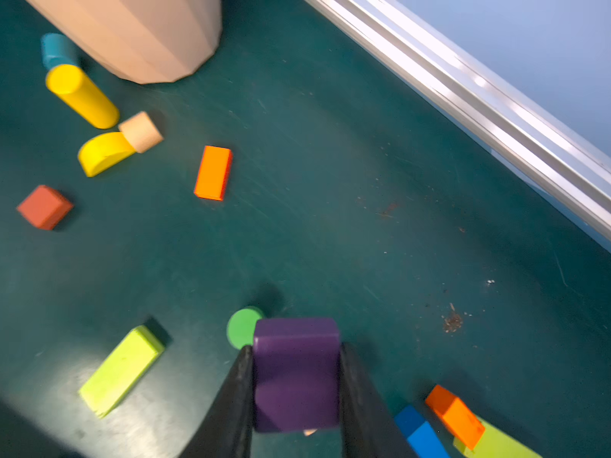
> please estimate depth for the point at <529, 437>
9.8 inches
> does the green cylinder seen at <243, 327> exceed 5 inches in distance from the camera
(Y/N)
Y
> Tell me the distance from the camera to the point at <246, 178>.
10.8 inches
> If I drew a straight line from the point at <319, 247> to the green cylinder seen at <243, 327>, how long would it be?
4.1 inches
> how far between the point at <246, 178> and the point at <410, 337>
8.7 inches
